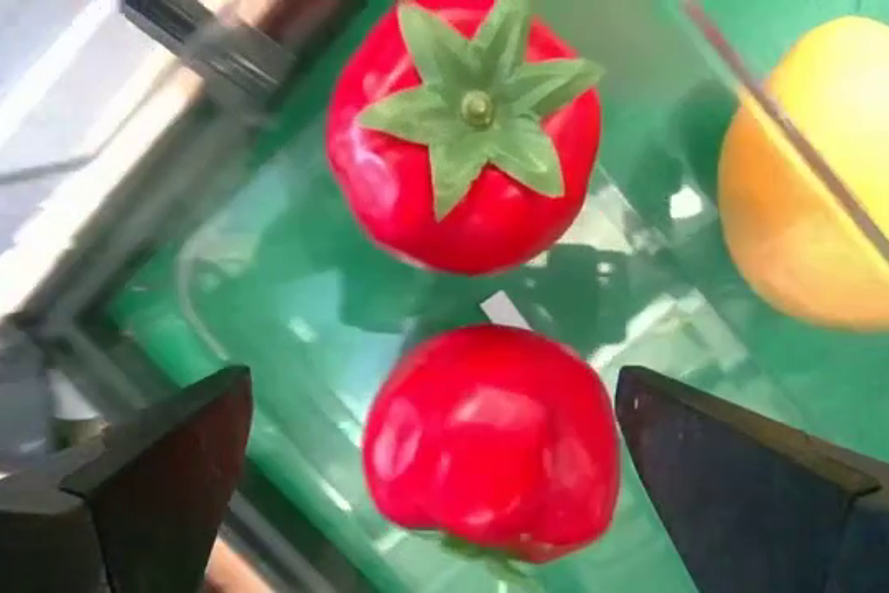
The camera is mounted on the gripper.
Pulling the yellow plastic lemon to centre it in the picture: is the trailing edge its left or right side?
right
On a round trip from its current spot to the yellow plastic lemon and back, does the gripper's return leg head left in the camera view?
yes
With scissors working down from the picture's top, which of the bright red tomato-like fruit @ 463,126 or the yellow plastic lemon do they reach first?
the bright red tomato-like fruit
